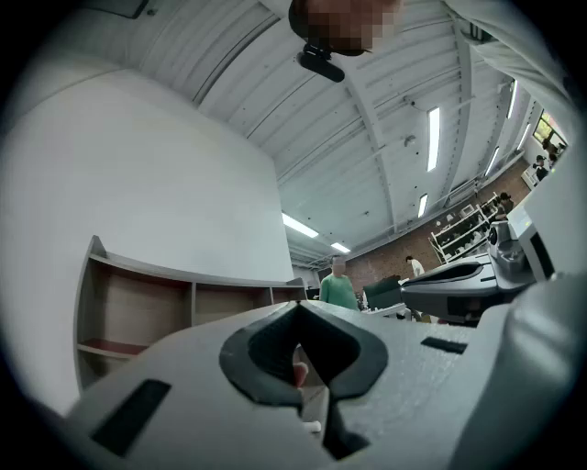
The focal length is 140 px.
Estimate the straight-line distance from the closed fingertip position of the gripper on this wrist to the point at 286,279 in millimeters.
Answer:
819

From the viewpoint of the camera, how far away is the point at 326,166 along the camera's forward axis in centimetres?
200.4

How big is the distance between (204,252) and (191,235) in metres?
0.099

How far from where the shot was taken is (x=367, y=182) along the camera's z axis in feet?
7.903

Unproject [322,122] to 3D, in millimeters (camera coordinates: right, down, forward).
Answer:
(352, -1373, 1415)

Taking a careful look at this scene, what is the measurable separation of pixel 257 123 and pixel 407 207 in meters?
4.226

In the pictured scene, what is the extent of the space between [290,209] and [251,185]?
65.59 inches

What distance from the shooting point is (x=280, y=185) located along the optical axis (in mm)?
2163

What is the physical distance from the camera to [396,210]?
3.378 meters

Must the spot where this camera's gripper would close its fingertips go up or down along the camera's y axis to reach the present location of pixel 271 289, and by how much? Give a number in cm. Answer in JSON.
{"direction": "down", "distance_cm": 18.7}

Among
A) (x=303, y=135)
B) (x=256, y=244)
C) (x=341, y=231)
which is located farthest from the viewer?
(x=341, y=231)

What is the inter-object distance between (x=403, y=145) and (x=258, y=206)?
8.507 ft

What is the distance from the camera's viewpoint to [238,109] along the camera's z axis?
112.1cm

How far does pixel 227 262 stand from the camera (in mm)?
623

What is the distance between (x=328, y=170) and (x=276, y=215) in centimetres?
144.2

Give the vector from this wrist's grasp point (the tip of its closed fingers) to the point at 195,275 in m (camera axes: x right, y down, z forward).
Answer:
(-0.394, 0.110, 0.360)

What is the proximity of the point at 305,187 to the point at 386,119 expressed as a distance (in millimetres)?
1642

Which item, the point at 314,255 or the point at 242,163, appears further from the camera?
the point at 314,255

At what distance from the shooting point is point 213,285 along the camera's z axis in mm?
432

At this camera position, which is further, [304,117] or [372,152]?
[372,152]

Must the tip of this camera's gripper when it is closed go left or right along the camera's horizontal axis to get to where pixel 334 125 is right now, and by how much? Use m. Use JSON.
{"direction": "right", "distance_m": 0.507}

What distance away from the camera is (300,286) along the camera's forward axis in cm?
74.8

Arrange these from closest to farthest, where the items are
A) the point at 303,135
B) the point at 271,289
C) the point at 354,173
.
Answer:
1. the point at 271,289
2. the point at 303,135
3. the point at 354,173

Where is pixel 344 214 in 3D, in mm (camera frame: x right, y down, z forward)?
(1204, -478, 3169)

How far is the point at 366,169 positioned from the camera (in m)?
2.143

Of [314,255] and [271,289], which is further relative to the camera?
[314,255]

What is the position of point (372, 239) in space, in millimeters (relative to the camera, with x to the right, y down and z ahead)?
(2871, 172, 4640)
